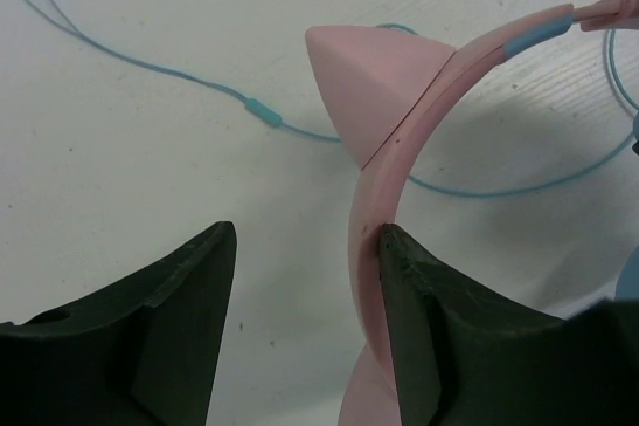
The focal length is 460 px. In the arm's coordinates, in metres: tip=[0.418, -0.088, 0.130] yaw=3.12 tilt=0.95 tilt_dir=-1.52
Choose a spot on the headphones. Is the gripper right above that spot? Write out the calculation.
Headphones: pixel (388, 82)
Going straight down, the gripper lands at: (329, 216)
Gap right in the image ≈ 0.030 m
Gap up in the image ≈ 0.045 m
Image right, in the arm's axes = (cos(yaw), sin(yaw)) = (cos(3.12), sin(3.12)) = (-1.000, 0.022)
Image up, in the arm's axes = (-sin(yaw), cos(yaw)) = (-0.022, -1.000)
Move = gap right × image right + gap up × image up = 0.030 × (-1.000, 0.022) + 0.045 × (-0.022, -1.000) = (-0.031, -0.044) m
Target = tip + move = (0.418, -0.088) + (-0.031, -0.044) = (0.387, -0.132) m
Length of the move = √((-0.031)² + (-0.044)²) = 0.054 m
Lined up (within 0.02 m)? 0.054 ≥ 0.02, so no
